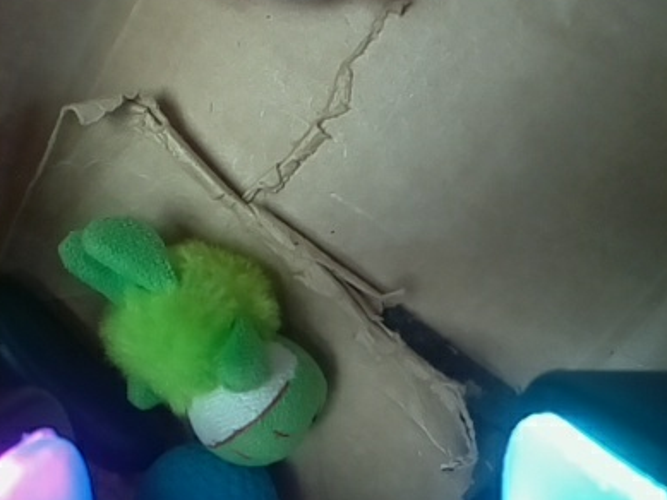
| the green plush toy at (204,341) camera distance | 12.7 centimeters |
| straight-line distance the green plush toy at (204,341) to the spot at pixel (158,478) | 4.6 centimeters |
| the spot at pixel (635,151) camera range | 13.3 centimeters |
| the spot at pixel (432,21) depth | 13.4 centimeters |
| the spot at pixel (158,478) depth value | 14.4 centimeters |
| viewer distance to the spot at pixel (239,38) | 14.2 centimeters |
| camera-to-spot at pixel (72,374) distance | 15.7 centimeters |
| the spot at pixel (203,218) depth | 15.2 centimeters |
